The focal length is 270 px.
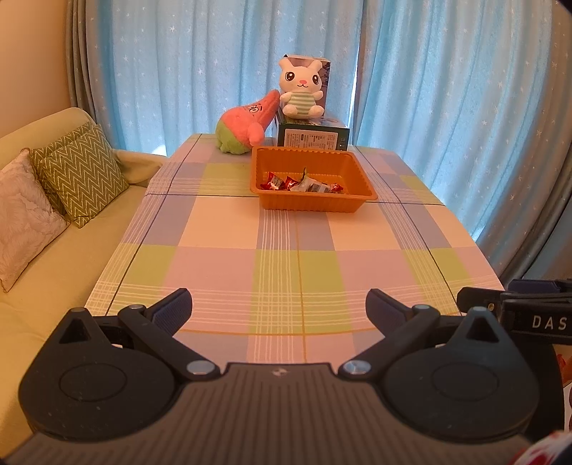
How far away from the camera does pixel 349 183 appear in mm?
661

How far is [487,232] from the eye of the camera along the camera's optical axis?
1.096 metres

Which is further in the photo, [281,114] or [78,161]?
[78,161]

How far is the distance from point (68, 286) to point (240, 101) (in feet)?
3.270

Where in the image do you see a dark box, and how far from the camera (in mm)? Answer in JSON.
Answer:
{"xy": [314, 138], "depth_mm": 715}

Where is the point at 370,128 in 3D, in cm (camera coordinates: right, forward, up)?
(37.6, 100.8, 40.4)

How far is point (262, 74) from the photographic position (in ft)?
3.154

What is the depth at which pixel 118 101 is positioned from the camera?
3.702ft

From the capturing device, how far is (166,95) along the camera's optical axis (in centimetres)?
108.4

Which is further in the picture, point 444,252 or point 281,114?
point 281,114

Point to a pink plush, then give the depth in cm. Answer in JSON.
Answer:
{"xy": [247, 123], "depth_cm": 74.1}

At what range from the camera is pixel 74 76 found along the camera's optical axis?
1.028 meters

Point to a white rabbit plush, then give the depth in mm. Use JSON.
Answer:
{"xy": [302, 89], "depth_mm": 665}

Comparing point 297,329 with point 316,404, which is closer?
point 316,404

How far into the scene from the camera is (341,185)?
0.677m

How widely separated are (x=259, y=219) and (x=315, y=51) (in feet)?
2.427

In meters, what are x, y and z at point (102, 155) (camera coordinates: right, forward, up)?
(-0.832, 1.026, 0.334)

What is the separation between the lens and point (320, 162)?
0.691 meters

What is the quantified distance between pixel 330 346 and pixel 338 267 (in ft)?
0.519

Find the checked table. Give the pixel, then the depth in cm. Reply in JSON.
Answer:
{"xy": [286, 265], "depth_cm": 45.5}

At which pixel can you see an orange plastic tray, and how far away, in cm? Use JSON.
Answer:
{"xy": [311, 206], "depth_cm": 56.9}

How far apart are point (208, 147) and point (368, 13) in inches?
29.44
